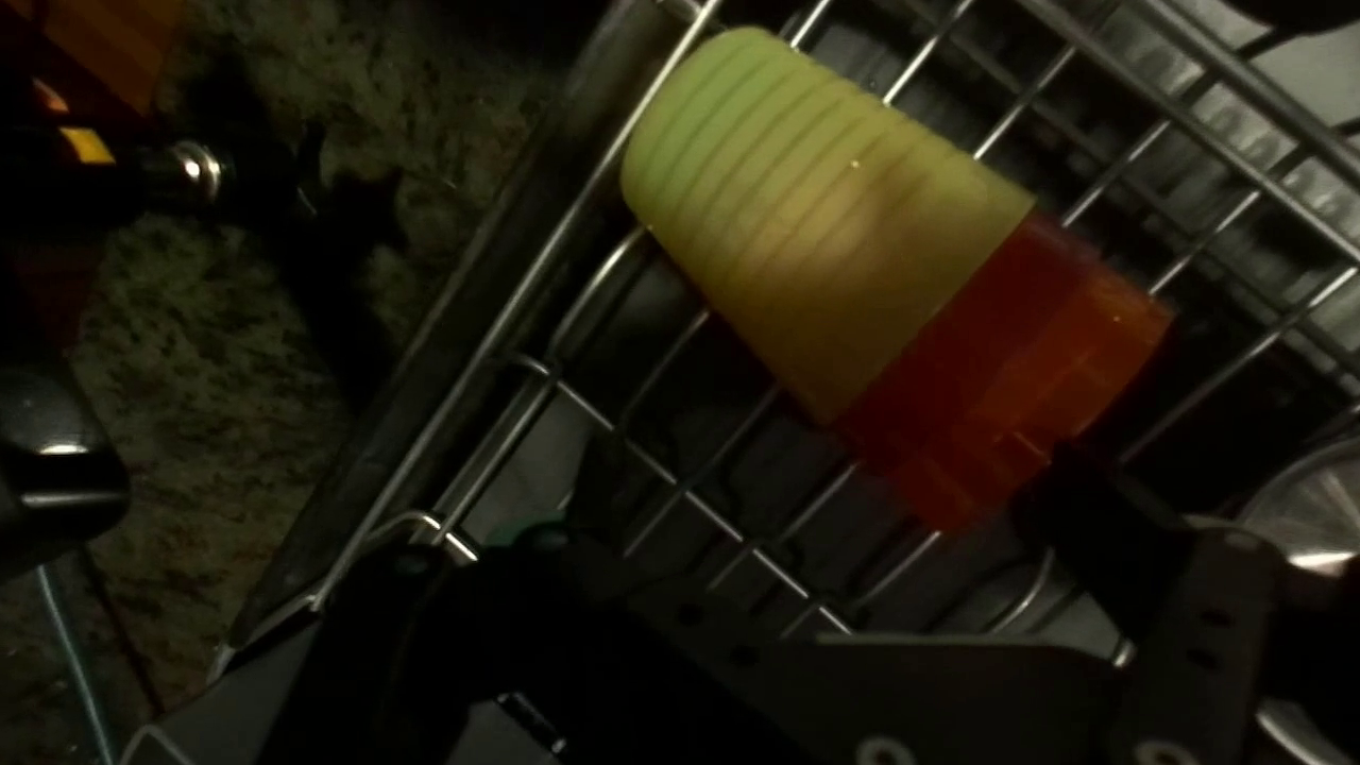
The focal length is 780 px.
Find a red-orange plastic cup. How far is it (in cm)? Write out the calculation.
Location: (1009, 372)
Edges: (897, 492), (1111, 268)
Size in pixels = sqrt((1111 - 897)^2 + (492 - 268)^2) = 310 px
True size: about 7.1 cm
Distance from the camera = focal length * true size / size in pixels = 780 * 7.1 / 310 = 17.9 cm
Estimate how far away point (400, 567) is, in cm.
10.5
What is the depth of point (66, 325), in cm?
41.6
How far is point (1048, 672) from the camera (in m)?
0.09
